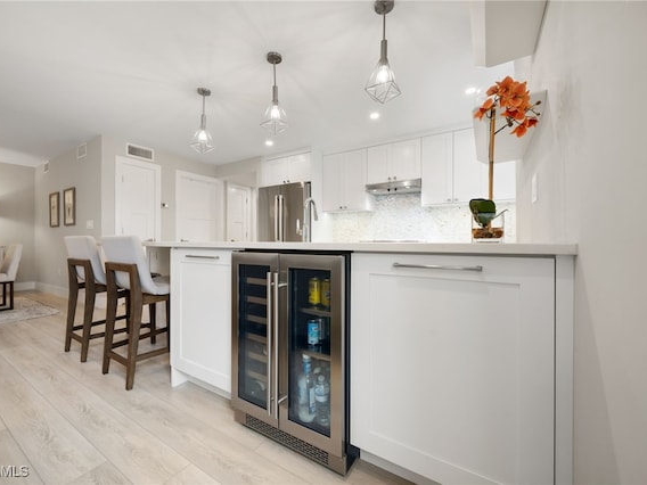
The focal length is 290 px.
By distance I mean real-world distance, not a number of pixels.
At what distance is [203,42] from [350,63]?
116 centimetres

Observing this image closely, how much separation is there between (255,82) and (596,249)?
9.35ft

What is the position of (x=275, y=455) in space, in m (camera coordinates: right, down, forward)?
(-0.21, 0.92, 1.24)

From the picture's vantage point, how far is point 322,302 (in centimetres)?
125

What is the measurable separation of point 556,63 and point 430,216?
3.03m

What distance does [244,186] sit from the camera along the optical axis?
6183 millimetres

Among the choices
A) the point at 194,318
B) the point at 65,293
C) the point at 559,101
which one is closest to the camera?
the point at 559,101

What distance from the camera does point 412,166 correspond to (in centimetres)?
385

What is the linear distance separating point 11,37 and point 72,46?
38 cm

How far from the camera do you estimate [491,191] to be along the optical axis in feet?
4.11

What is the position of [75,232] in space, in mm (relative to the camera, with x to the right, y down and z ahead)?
(-3846, -150, 4347)

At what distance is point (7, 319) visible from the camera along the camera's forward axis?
10.5 feet

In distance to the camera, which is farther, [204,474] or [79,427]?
[79,427]

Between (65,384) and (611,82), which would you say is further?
(65,384)

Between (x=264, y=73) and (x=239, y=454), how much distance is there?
277 centimetres

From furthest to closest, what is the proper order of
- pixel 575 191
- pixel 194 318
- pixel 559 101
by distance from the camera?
pixel 194 318 > pixel 559 101 > pixel 575 191

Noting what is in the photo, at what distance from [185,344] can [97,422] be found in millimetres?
514

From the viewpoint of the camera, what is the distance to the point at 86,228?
4147mm

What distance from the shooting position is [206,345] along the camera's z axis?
5.17 feet

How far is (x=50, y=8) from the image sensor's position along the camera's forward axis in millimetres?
1807

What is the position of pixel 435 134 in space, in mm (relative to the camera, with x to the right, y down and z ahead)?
(1406, -1360, 3705)

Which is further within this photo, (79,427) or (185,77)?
(185,77)

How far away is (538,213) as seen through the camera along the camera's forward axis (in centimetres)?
129
